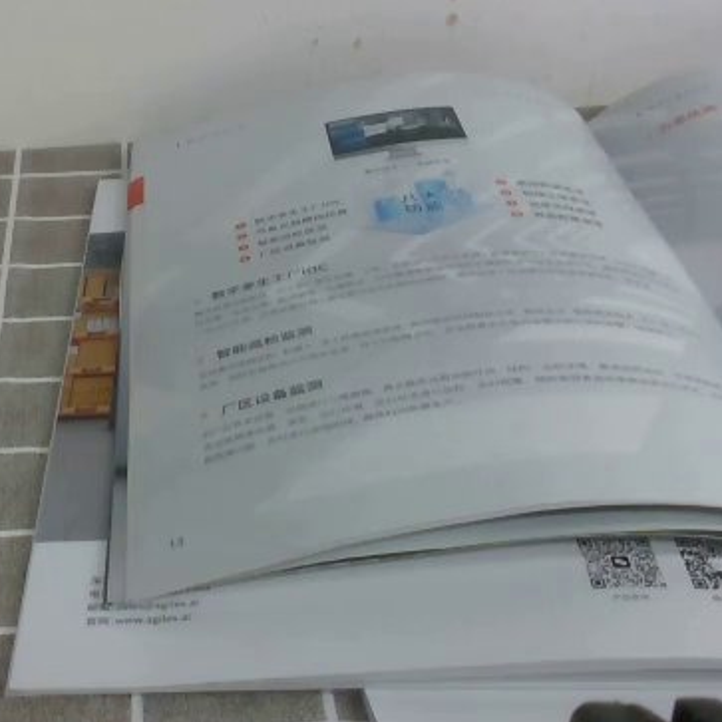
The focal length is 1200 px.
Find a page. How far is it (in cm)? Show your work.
Position in the image: (410, 317)
Edges: (128, 350), (701, 301)
Size in pixels = √((701 - 128)² + (350 - 301)²) = 575 px
Real size ≈ 19.6 cm
Depth = focal length × real size / size in pixels = 1200 × 19.6 / 575 = 40.9 cm
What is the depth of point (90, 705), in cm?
31.3
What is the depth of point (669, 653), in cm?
30.2
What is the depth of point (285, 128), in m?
0.519
